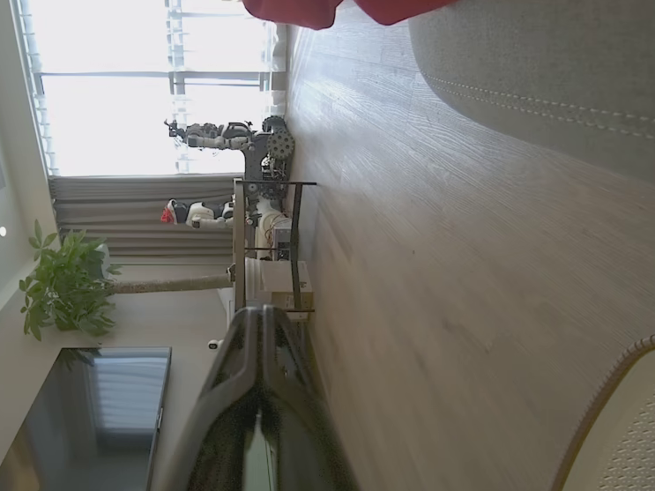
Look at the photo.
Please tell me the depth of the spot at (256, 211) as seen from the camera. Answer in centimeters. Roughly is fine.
361 centimeters
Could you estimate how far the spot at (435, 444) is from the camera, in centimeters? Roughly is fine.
117 centimeters
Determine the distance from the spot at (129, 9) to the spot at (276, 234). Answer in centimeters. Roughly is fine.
224 centimeters
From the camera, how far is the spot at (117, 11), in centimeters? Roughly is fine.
334 centimeters
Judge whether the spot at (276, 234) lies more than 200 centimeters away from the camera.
yes
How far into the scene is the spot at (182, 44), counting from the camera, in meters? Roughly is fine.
3.53 meters
